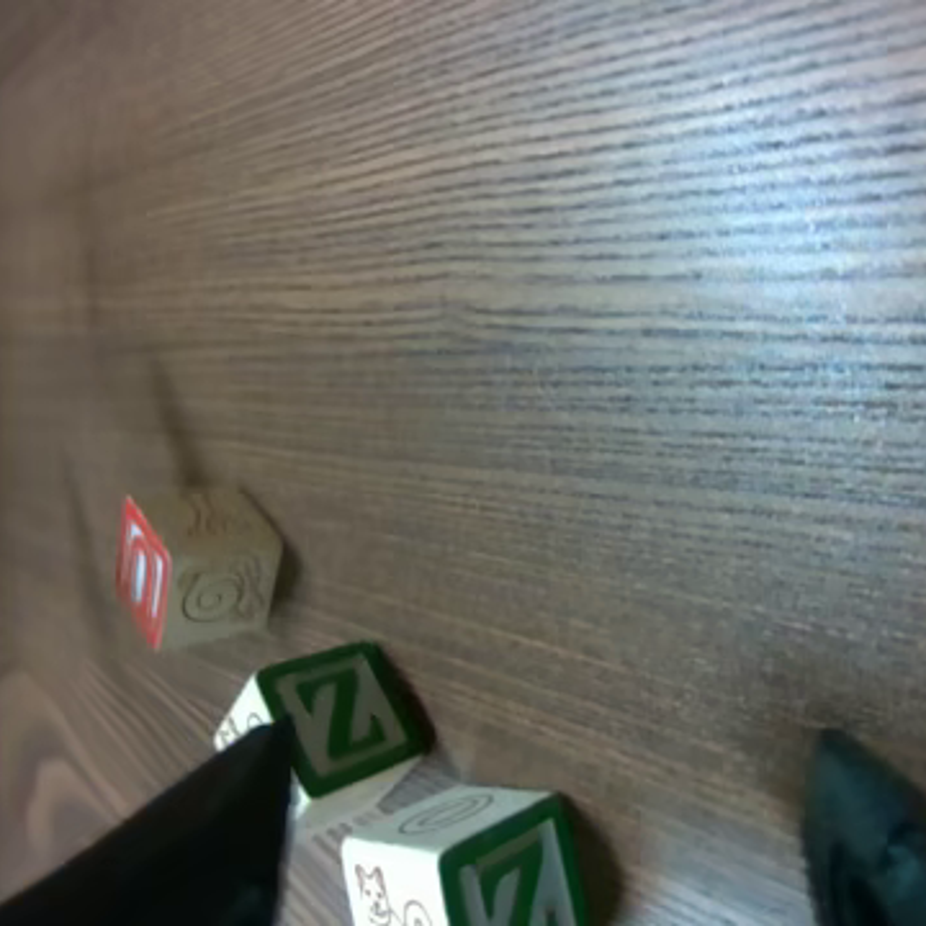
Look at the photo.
| gripper advance needed to reach the red-faced cube @ (201, 549) | 105 mm |
| the red-faced cube @ (201, 549) offset from gripper (L/R) | left: 86 mm |
